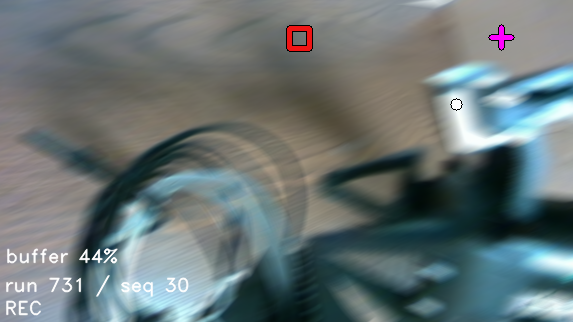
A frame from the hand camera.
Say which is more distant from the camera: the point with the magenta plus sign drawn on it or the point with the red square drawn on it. point with the magenta plus sign drawn on it
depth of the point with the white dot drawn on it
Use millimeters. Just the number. 140
